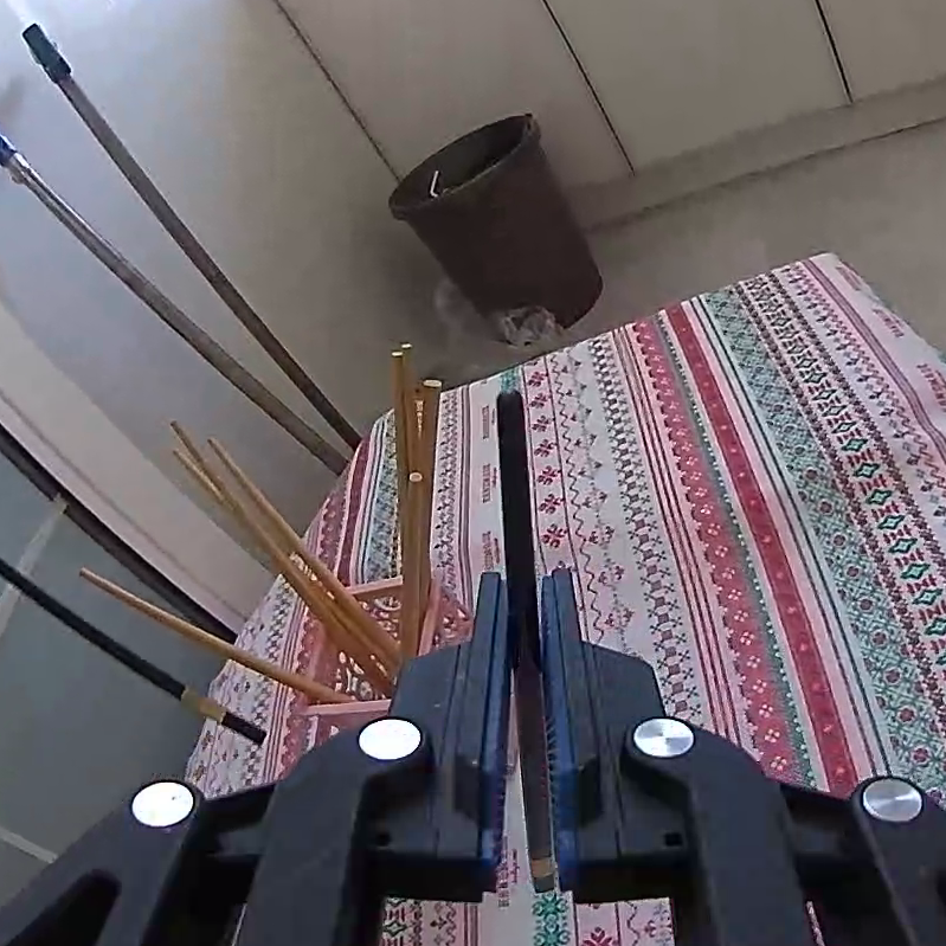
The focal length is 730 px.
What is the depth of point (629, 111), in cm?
114.2
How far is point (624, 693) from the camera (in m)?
0.092
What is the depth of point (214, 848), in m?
0.067
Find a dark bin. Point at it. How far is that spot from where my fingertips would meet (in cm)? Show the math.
Where the fingertips would meet: at (532, 620), depth ≈ 12.9 cm
Dark bin: at (489, 211), depth ≈ 100.5 cm
Forward = object depth − fingertip depth = 100.5 − 12.9 = 87.6 cm
Right of the fingertips ≈ -5.3 cm
Down from the fingertips ≈ -33.1 cm
Distance = √(forward² + right² + down²) = √(87.6² + (-5.3)² + (-33.1)²) = 93.8 cm
